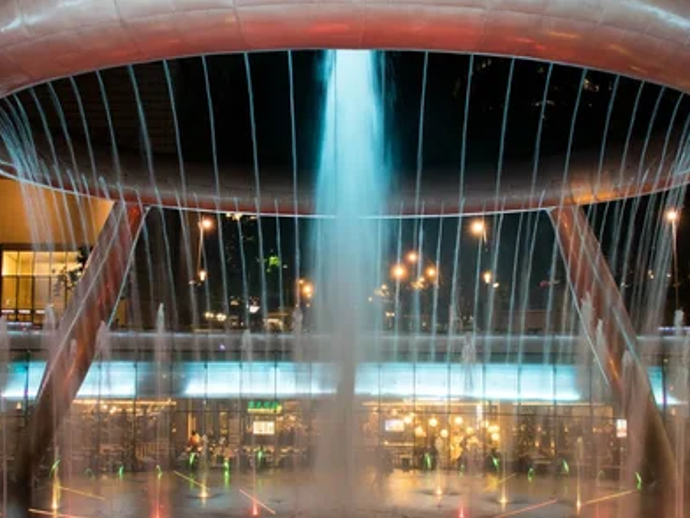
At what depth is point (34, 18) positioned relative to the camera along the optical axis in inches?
521

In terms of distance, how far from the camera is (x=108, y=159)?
26.8 m

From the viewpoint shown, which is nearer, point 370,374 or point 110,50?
point 110,50

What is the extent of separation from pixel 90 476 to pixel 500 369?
1665cm

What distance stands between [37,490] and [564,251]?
19.3 metres

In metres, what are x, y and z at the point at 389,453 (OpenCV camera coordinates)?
(1.93, 8.33, 39.03)

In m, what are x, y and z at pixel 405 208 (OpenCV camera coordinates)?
(1.95, -1.61, 29.15)

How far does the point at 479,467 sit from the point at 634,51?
1022 inches

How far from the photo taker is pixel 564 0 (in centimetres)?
1291

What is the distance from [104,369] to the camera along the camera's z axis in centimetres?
3732

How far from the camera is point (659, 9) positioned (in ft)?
43.3

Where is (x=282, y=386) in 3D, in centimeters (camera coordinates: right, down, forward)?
(-262, 536, 3830)

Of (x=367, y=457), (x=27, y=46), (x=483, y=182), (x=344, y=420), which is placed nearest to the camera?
(x=27, y=46)

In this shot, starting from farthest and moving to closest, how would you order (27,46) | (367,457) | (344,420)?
(367,457) → (344,420) → (27,46)

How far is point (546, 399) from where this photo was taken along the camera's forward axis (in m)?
37.4

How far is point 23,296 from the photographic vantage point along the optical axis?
70150mm

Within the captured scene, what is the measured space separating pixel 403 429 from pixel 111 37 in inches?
1139

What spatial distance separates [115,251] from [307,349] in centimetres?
1061

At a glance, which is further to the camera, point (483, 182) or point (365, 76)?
point (483, 182)

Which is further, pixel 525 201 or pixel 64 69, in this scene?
pixel 525 201

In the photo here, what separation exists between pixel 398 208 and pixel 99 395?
54.5ft

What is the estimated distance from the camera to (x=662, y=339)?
33.7 metres

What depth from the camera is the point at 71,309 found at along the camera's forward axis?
3063 centimetres
